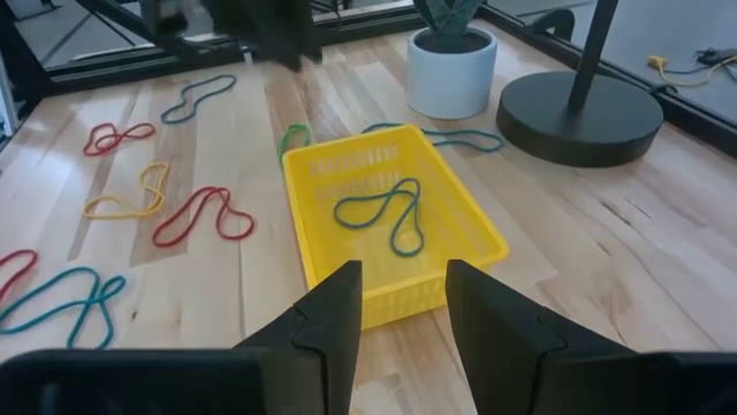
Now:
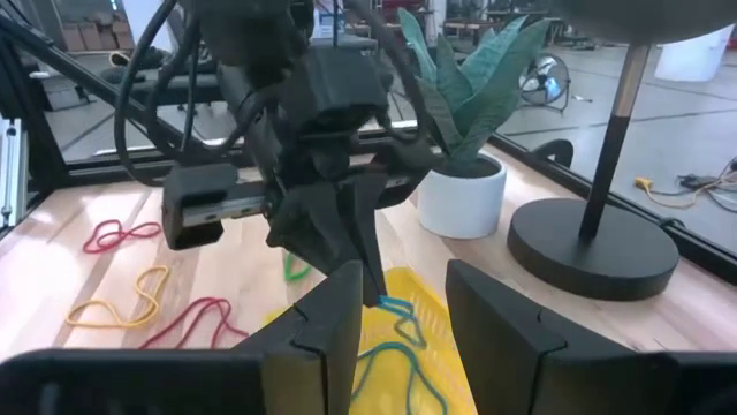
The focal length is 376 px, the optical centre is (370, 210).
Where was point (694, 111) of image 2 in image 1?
out of view
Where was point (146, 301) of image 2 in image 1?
[153, 193]
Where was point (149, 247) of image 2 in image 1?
[146, 146]
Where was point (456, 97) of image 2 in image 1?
out of view
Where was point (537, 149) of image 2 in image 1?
[534, 22]
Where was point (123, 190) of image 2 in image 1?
[110, 94]
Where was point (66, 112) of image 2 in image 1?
[33, 20]
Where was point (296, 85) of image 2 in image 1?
out of view
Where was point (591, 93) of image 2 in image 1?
out of view
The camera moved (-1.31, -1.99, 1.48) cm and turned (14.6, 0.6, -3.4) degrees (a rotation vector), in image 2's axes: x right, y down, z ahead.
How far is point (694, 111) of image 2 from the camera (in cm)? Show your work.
Match in image 1: out of view, so can't triangulate
Depth ~ 388.1 cm
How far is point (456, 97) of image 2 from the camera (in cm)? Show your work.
Match in image 1: out of view, so can't triangulate
Depth ~ 37.9 cm
